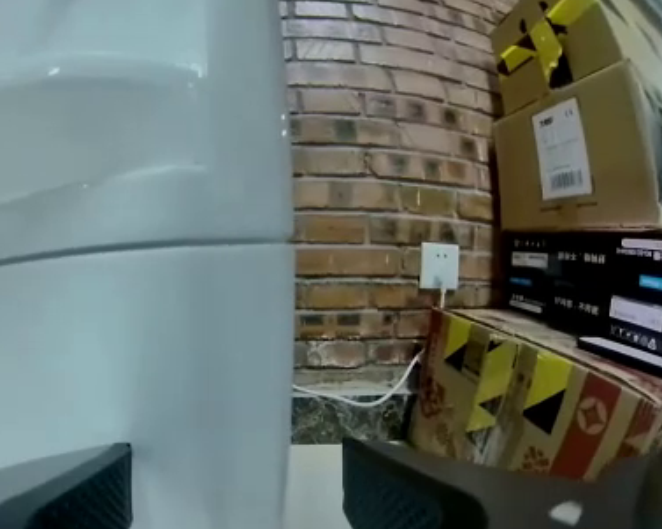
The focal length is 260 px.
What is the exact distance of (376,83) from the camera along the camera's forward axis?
0.516 metres

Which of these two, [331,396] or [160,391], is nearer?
[160,391]

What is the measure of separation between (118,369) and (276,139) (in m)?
0.093

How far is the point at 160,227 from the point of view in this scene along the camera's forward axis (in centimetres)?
8.1

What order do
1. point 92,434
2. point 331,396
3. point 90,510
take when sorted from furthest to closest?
point 331,396 → point 92,434 → point 90,510

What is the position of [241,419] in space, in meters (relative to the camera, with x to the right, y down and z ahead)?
(-0.025, 0.047, 0.069)

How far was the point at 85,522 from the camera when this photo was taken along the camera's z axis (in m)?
0.025

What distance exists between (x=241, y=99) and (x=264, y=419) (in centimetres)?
10.1

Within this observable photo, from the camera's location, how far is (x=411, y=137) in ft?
1.754

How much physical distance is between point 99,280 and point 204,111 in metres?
0.062

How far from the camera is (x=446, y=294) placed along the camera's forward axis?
1.836 ft

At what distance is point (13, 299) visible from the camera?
4.8cm

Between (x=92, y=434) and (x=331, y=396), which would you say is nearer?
(x=92, y=434)

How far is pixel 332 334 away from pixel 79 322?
474 millimetres

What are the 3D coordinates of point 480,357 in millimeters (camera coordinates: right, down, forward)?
(230, 128, 385)

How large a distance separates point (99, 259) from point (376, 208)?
1.626ft

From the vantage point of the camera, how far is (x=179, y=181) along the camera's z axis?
69 millimetres

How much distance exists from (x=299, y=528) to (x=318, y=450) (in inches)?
7.56

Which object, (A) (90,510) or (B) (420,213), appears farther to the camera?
(B) (420,213)

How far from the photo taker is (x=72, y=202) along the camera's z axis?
0.189 feet

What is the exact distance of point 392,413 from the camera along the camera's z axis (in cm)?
52.7

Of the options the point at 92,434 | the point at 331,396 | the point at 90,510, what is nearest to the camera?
the point at 90,510

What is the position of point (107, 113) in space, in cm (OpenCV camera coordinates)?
(-6.2, -5.1, 5.9)
